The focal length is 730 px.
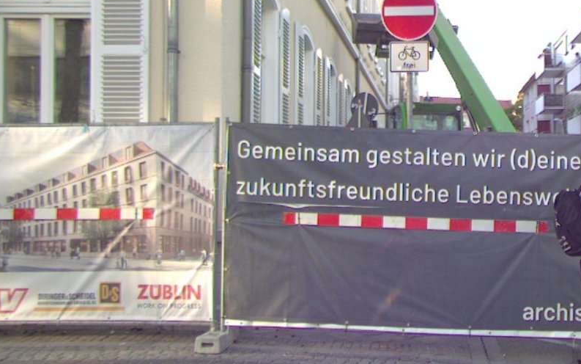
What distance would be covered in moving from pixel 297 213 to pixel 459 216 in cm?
146

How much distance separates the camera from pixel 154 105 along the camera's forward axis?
7691mm

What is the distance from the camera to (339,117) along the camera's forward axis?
15776 mm

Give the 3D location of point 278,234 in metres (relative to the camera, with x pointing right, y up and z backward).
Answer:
(-0.10, -0.46, -6.76)

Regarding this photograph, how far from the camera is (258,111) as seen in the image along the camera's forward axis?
10.1 metres

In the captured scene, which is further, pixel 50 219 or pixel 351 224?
pixel 50 219

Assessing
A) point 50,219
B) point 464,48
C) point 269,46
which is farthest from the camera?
point 464,48

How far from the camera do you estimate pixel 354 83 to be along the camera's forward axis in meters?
19.1

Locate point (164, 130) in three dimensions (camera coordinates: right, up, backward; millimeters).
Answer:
(-1115, 457, -6999)

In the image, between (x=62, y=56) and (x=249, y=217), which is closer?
(x=249, y=217)

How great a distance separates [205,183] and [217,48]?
1.45 meters

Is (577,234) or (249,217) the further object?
(249,217)

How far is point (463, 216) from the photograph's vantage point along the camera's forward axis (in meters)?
6.35

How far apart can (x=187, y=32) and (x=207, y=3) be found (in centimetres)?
35

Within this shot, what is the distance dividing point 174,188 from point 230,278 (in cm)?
96

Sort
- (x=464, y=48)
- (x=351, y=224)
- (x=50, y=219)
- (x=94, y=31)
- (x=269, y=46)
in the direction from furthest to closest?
(x=464, y=48) > (x=269, y=46) > (x=94, y=31) > (x=50, y=219) > (x=351, y=224)

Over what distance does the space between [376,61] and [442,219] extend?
21.0 m

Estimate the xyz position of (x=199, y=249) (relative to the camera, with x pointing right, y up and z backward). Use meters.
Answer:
(-0.80, -0.59, -6.93)

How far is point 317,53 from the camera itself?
511 inches

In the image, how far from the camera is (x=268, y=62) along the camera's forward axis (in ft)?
33.1

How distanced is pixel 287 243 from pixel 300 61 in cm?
647

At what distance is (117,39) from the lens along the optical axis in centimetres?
772

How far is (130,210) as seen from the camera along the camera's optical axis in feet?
23.2
